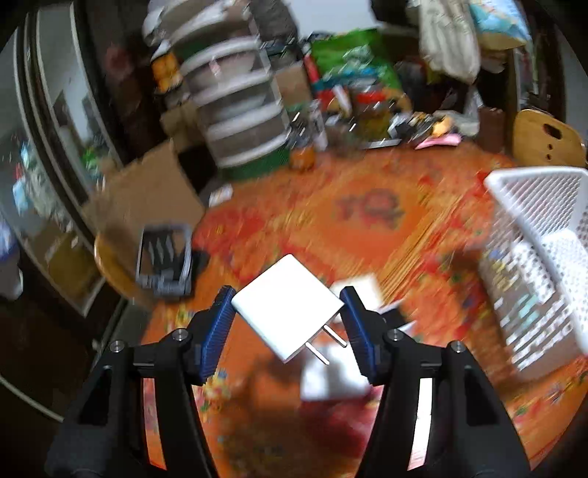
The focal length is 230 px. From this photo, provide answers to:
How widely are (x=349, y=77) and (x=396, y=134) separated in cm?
56.5

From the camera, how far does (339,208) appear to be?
1.324ft

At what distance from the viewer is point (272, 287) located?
0.354 feet

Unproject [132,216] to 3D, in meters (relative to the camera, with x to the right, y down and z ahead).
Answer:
(-0.259, -0.025, 0.314)

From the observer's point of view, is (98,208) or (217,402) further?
(98,208)

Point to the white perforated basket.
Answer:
(532,191)

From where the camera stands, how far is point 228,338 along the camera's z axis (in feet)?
0.852

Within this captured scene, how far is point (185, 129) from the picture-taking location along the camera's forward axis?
37.70 inches

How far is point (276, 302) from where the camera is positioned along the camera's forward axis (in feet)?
0.339

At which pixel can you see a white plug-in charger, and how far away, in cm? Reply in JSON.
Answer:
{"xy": [287, 305], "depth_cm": 10.2}

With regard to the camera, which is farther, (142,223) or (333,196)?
(333,196)

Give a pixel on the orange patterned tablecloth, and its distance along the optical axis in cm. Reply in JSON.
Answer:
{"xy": [367, 228], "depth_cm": 34.2}

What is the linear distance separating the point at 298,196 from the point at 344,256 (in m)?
0.203

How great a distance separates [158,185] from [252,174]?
0.289 metres

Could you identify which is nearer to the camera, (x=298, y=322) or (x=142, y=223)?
(x=298, y=322)

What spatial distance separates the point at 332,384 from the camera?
15.7cm

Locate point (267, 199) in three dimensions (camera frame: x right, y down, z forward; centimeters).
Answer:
(-4.5, -7.1, 50.4)

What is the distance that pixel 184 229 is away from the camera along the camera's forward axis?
0.347 meters

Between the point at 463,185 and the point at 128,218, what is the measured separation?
0.617 m

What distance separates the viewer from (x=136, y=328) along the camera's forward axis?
305 mm
